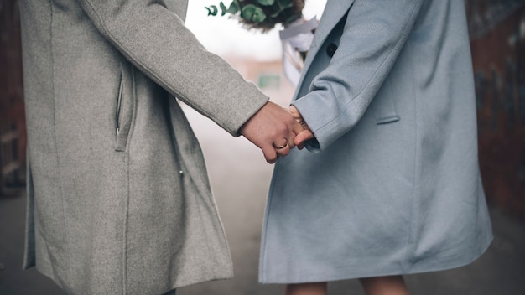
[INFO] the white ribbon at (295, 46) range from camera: 173 cm
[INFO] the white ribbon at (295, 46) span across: 7 cm
